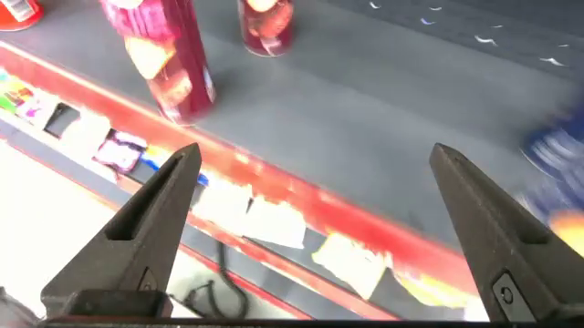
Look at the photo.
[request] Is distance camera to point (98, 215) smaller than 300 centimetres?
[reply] yes
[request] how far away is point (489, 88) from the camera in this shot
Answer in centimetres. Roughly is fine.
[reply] about 37 centimetres
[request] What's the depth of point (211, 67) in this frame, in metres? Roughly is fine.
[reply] about 0.38 metres
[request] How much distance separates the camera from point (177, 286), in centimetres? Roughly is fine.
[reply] about 107 centimetres
